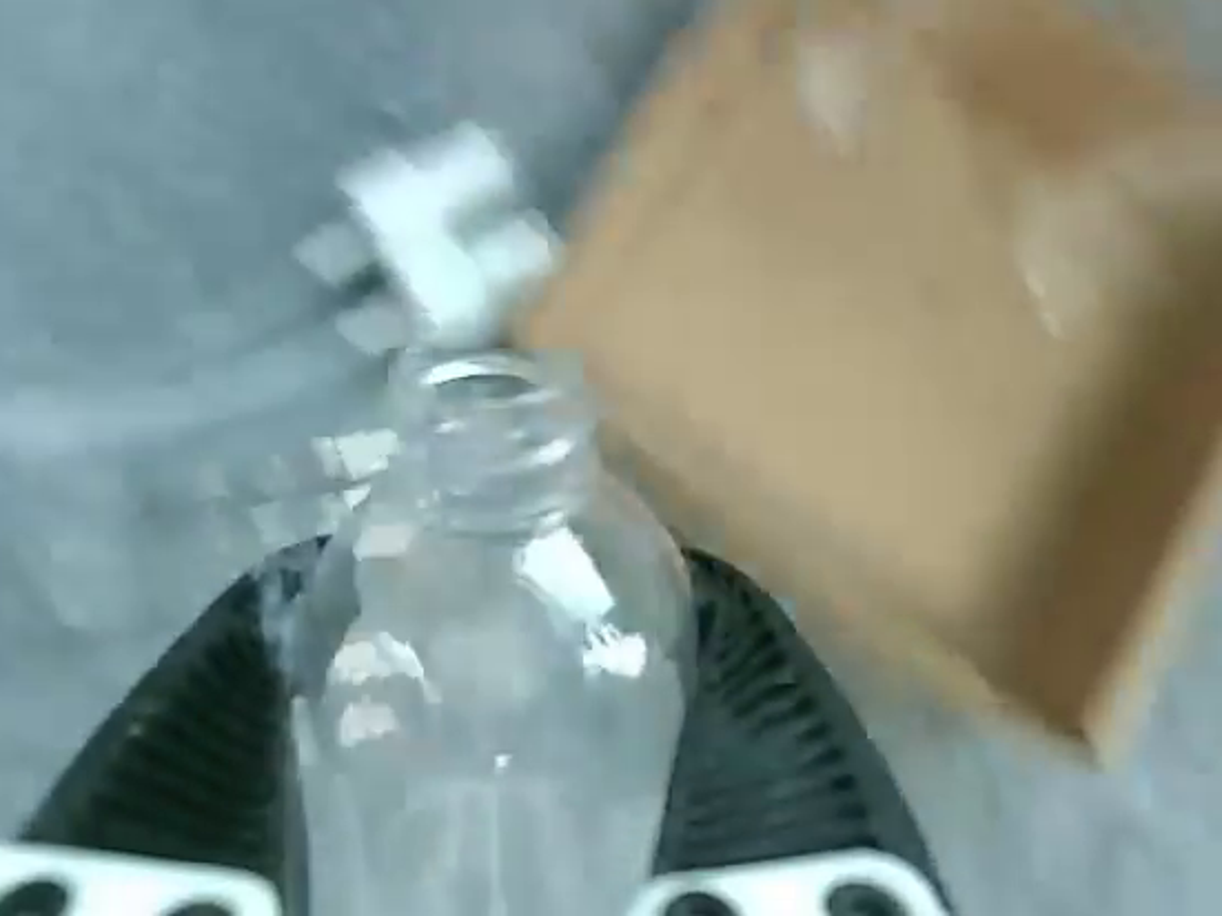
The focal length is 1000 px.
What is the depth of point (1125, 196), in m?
0.271
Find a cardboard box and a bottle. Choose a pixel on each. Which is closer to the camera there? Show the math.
Cardboard box: at (939, 426), depth ≈ 26.3 cm
Bottle: at (491, 648), depth ≈ 10.9 cm
Compare the depths: 10.9 < 26.3
Closer to the camera: bottle
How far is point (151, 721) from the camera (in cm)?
8.9
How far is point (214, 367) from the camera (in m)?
0.248
